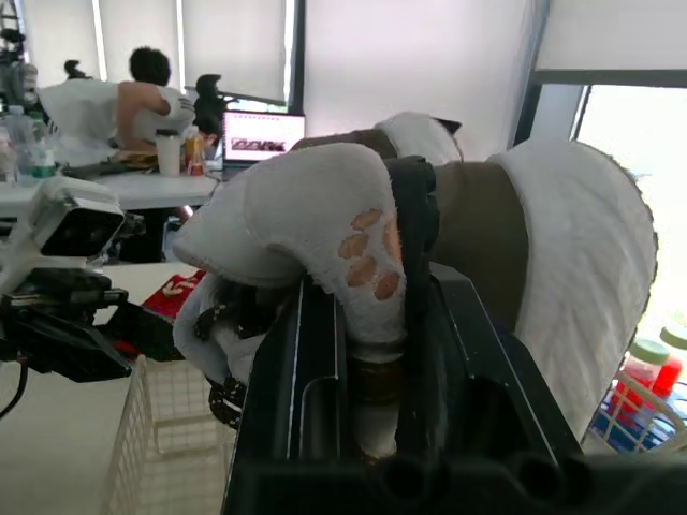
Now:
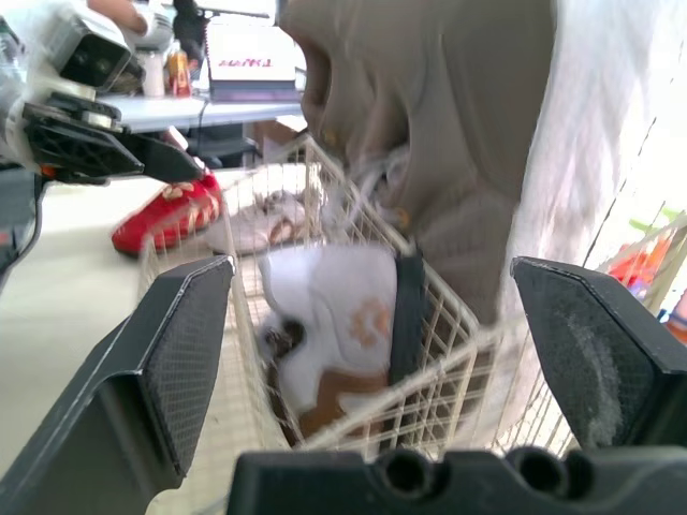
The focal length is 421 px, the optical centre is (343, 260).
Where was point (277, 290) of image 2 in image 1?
hidden
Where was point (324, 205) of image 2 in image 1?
hidden
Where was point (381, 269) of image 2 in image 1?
hidden
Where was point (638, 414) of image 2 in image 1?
on the gripper
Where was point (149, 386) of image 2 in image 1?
on the gripper
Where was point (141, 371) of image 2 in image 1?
on the gripper
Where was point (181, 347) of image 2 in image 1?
on the gripper
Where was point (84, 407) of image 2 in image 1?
on the gripper
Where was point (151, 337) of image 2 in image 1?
on the gripper
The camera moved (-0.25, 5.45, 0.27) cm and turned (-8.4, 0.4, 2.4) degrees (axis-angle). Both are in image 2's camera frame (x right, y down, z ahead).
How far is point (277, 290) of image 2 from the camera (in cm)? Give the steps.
In image 1: hidden, so can't triangulate
Estimated depth: about 16.5 cm
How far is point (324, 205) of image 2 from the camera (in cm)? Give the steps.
In image 1: hidden, so can't triangulate
Estimated depth: about 31.5 cm
